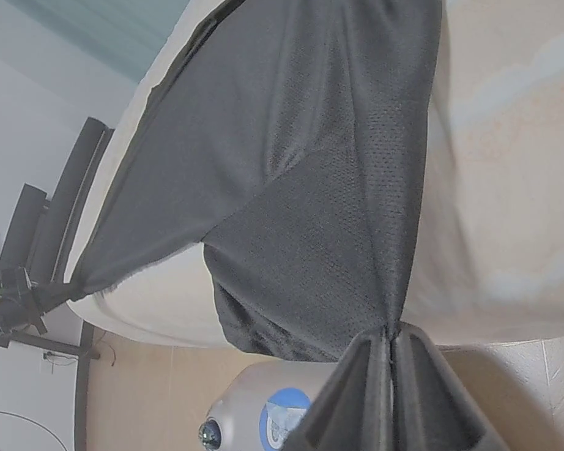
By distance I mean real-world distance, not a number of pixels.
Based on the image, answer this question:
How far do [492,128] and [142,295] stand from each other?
35.2cm

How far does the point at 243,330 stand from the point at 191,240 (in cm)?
8.5

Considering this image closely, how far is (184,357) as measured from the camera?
1.128 metres

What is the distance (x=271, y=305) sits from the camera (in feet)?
0.521

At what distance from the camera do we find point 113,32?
1954 millimetres

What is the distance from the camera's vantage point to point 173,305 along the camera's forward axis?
300 millimetres

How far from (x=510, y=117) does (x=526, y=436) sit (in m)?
0.480

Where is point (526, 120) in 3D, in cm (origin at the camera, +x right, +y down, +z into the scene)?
(8.5, -3.5, 8.5)

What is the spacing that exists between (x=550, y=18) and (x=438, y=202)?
0.094 meters

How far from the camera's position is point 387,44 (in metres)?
0.135

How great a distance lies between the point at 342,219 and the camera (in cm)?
13.4

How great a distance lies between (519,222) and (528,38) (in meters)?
0.079

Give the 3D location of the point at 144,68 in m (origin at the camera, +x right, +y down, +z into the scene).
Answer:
(-1.149, -1.159, 2.340)

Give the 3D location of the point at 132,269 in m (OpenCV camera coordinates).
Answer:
(-0.161, 0.050, 0.347)

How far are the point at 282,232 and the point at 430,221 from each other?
7.6 cm

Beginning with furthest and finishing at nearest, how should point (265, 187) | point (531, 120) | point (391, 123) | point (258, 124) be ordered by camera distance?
point (258, 124)
point (265, 187)
point (391, 123)
point (531, 120)

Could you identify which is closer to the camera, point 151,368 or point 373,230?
point 373,230

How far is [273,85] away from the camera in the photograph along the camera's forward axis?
8.72 inches

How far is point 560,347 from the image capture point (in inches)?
12.63

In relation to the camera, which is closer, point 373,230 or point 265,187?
point 373,230

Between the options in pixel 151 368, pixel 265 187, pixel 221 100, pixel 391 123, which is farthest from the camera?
pixel 151 368

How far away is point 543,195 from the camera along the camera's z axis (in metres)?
0.080

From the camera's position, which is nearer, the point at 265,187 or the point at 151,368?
the point at 265,187
